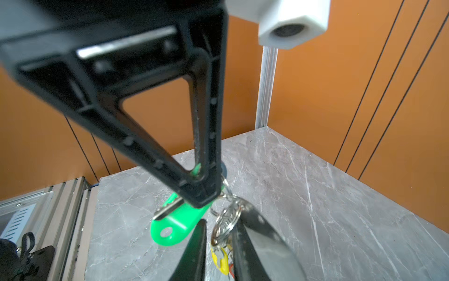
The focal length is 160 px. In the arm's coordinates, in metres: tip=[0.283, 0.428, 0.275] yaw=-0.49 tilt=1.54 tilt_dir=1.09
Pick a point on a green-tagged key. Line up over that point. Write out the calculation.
Green-tagged key: pixel (177, 226)
Where the gripper would land: (217, 225)
Gap right in the picture: about -0.020 m
Gap up in the picture: about -0.009 m
Picture right, in the arm's axes = (cos(yaw), sin(yaw)) = (cos(-0.49), sin(-0.49)) = (0.882, -0.471)
Picture up, in the arm's axes = (-sin(yaw), cos(yaw)) = (0.471, 0.882)
Move = gap right * picture right + gap up * picture up = -0.020 * (0.882, -0.471) + (-0.009) * (0.471, 0.882) = (-0.022, 0.001) m
Target = tip + move = (0.283, 0.428) + (-0.022, 0.001) = (0.261, 0.429) m
Distance to move = sqrt((-0.022)^2 + 0.001^2) = 0.022 m
Already lined up (within 0.02 m)? 0.022 >= 0.02, so no
